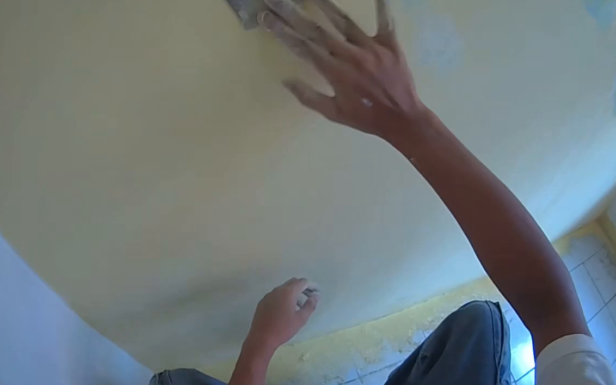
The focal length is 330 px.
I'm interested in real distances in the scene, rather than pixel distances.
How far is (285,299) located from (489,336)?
37.4 cm

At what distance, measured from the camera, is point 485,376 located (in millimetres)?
448

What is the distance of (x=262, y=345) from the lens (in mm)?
473

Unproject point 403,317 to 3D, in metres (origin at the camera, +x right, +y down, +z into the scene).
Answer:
(0.365, 0.467, 1.162)

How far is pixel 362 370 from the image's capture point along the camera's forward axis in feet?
3.363

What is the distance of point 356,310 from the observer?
103.6 cm

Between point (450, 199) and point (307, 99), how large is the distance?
18.3 centimetres

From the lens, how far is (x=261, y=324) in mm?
506

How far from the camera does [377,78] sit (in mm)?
308

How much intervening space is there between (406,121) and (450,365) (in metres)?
0.431

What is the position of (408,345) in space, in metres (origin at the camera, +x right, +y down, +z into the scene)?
(0.374, 0.556, 1.096)

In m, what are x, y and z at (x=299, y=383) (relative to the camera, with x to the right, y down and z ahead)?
(-0.024, 0.633, 0.984)

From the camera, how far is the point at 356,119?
33.7 cm

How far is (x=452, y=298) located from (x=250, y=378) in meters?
1.072

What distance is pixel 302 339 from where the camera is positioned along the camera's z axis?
1.053 meters

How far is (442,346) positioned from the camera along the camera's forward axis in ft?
1.755
